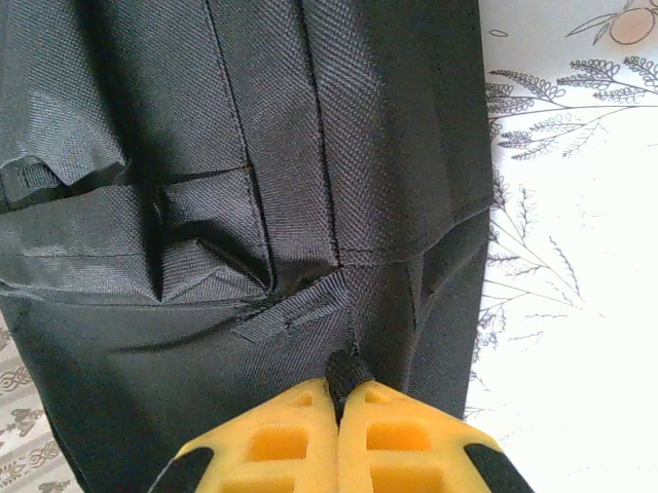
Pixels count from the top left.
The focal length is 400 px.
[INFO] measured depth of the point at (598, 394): 7 inches.
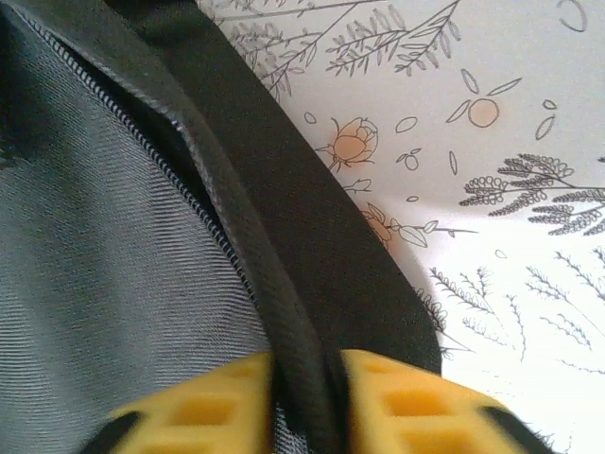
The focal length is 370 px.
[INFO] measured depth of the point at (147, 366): 7 inches.
